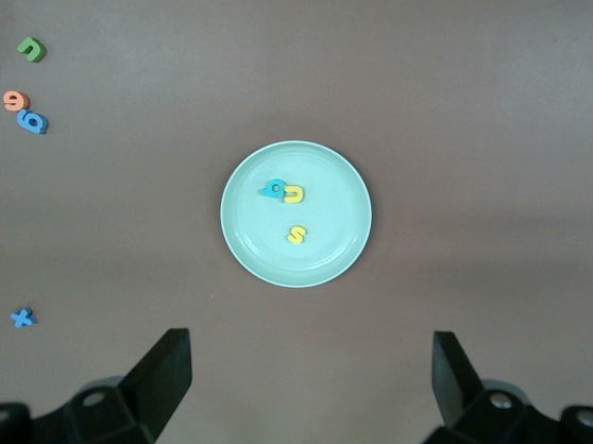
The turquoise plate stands 0.020 metres high.
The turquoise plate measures 0.199 metres across.
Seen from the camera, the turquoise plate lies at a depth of 0.568 metres.
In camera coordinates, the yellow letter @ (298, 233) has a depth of 0.563 metres.
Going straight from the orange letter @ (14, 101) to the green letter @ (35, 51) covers 0.072 metres.
